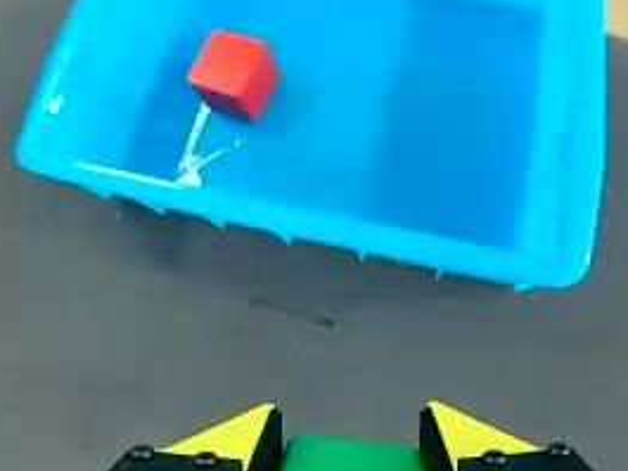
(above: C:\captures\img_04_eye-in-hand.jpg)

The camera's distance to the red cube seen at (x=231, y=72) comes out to 21.9 cm.
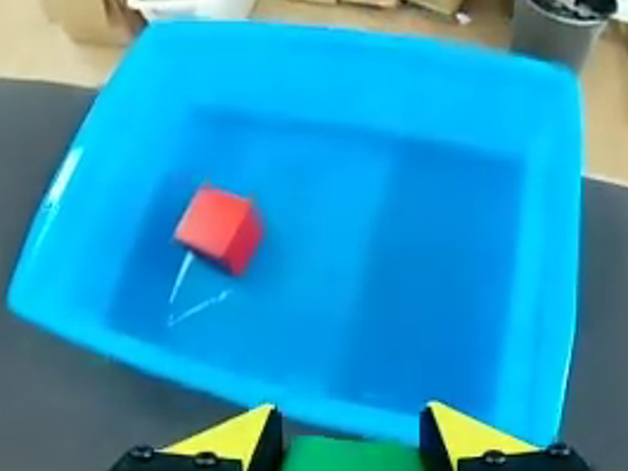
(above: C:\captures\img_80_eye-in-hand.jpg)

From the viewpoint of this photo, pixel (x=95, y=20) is 131.2 cm away.
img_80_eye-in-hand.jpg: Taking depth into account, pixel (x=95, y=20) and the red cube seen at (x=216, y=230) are 140.1 cm apart.
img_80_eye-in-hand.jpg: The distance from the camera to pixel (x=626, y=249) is 22.7 cm.
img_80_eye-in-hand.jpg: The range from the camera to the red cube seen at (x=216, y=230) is 23.2 cm.
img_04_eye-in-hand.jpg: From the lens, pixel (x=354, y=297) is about 22.0 cm away.
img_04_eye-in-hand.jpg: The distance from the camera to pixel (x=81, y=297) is 24.3 cm.
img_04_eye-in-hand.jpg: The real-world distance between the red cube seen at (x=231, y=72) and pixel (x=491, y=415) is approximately 19.3 cm.
